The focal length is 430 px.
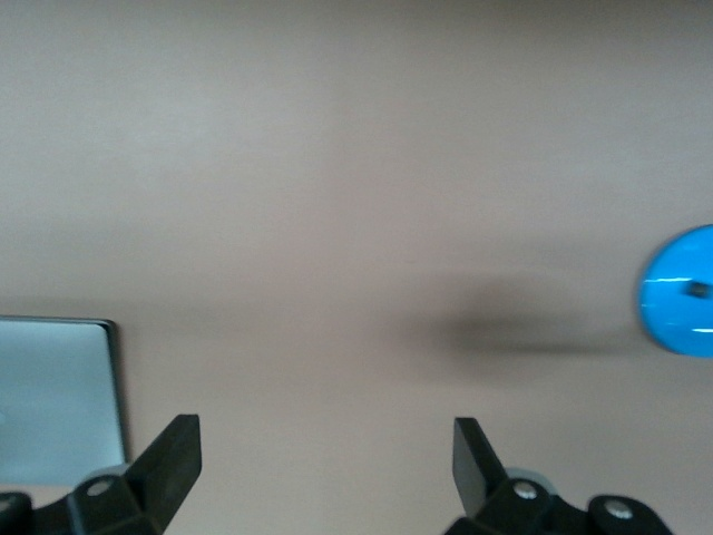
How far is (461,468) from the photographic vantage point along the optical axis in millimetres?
138

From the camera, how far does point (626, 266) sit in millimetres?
441

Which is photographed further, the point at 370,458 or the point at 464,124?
the point at 370,458

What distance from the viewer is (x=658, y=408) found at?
0.472m

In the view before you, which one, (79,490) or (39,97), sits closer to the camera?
(79,490)

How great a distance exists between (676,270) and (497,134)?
22.5 centimetres

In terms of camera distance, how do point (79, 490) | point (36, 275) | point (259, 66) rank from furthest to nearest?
point (36, 275) → point (259, 66) → point (79, 490)

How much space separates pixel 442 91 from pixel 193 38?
0.812 ft

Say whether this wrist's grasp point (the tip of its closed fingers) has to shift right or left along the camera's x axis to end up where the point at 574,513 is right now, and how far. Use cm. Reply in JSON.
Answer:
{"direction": "right", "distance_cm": 6.3}

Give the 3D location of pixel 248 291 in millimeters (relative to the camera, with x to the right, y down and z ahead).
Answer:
(-119, 24, 465)

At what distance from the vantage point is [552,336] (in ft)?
1.510

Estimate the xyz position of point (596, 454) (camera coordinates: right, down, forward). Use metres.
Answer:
(0.271, 0.211, 0.487)

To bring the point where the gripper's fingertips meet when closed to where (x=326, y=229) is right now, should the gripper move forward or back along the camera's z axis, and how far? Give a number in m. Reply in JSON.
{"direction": "forward", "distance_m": 0.283}

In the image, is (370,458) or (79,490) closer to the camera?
(79,490)

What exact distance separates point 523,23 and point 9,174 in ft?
1.773

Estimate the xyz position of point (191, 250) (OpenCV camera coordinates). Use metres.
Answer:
(-0.179, -0.020, 0.459)

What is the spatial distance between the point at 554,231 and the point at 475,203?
0.283 feet

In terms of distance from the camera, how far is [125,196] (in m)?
0.450

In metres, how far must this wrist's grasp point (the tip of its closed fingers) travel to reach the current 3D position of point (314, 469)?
0.389

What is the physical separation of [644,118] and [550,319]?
21.5 cm

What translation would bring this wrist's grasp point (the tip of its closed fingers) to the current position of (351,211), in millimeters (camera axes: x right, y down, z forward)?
(3, -119, 278)

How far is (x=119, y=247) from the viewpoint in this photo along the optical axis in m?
0.462

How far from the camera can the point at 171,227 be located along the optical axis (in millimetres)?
454

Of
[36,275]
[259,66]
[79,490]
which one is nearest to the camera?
[79,490]

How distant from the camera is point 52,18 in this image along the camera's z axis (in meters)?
0.417

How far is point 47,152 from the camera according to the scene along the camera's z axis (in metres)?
0.444

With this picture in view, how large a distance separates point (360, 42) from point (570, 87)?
0.674 ft
